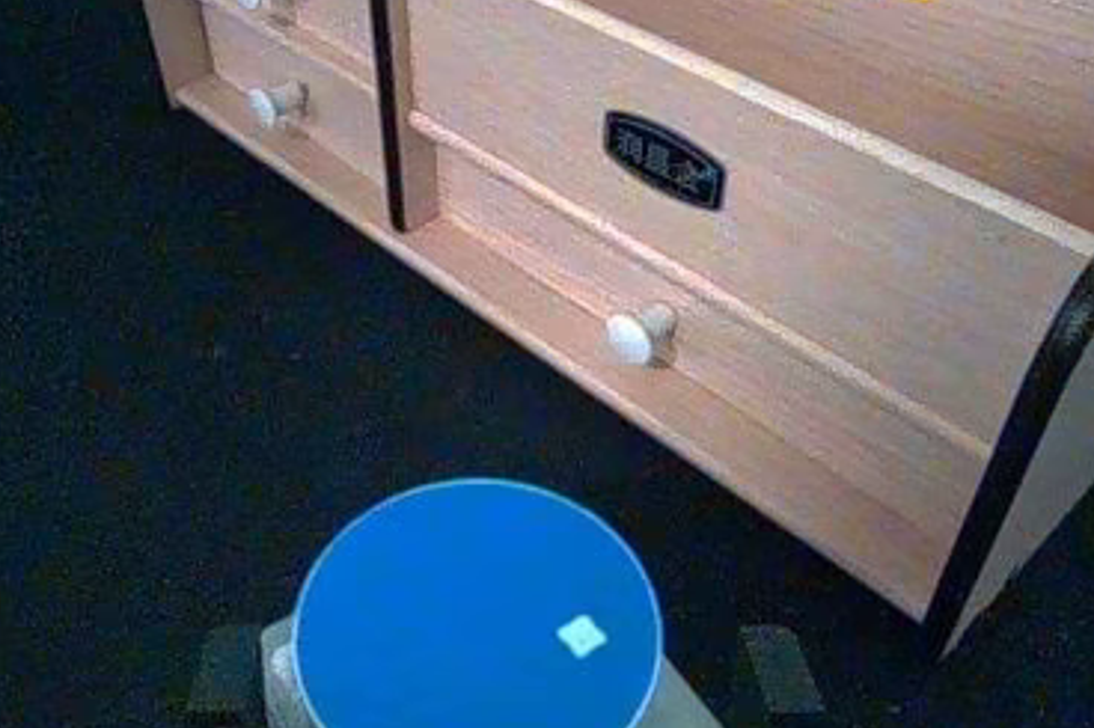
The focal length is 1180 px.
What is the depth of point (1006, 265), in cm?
18.5
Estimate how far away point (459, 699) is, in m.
0.163
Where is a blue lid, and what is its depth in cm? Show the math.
Pixel: (474, 622)
Edges: (295, 643), (661, 643)
Size in pixels = 661 - 295 = 366 px
Actual size ~ 5.3 cm
Depth = focal length * actual size / size in pixels = 1180 * 5.3 / 366 = 17.1 cm
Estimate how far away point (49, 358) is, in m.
0.298
